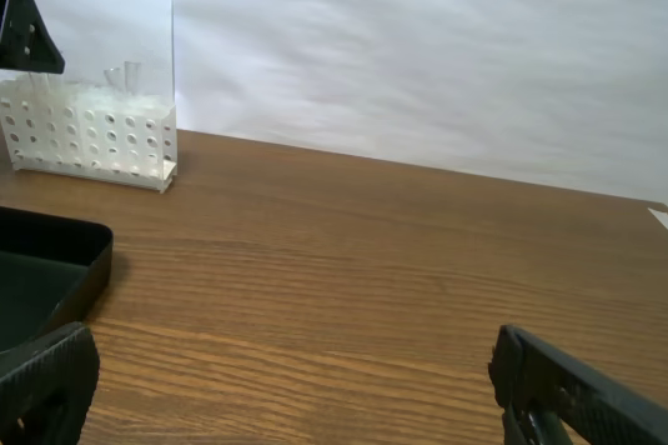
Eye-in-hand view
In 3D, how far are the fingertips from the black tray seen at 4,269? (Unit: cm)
33.4 cm.
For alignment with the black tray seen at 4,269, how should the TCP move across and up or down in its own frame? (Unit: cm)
24.1 cm to the left, 11.7 cm down.
